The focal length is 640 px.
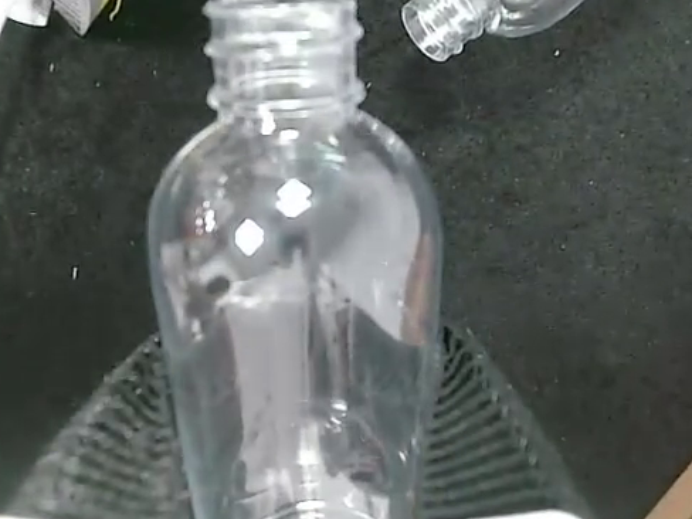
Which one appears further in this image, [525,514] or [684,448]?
[684,448]

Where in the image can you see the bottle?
[299, 272]

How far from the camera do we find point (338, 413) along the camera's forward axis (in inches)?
5.02

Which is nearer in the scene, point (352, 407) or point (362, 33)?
point (352, 407)

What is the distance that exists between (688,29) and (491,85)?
0.065m

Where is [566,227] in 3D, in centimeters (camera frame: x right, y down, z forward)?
(6.8, -1.0, 19.9)

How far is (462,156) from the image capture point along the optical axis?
19.6 centimetres

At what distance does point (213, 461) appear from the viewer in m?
0.127

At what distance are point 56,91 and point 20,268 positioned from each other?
5.2cm

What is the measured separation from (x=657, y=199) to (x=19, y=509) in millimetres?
188

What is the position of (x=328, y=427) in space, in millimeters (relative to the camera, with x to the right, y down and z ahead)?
(-4, 33, 127)

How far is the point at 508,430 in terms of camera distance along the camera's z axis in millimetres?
123

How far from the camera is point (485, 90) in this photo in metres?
0.196

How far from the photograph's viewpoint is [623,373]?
0.200 meters

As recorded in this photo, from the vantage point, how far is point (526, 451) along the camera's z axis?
118mm

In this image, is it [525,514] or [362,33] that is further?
[362,33]

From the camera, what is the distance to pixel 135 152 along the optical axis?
0.187 metres

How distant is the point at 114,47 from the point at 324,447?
0.131 meters
